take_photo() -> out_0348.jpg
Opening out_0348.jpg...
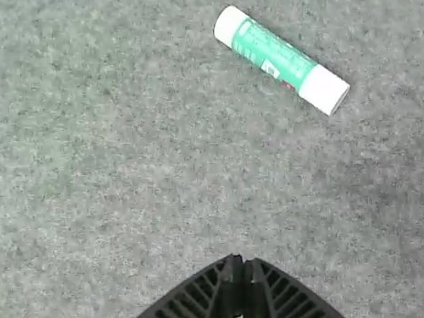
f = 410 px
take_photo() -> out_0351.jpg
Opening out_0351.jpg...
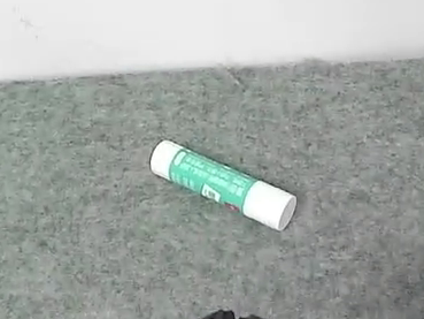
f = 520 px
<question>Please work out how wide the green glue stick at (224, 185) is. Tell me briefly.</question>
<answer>Something like 2.0 cm.</answer>
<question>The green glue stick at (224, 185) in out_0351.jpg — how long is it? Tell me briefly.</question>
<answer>Best guess, 8.8 cm.</answer>
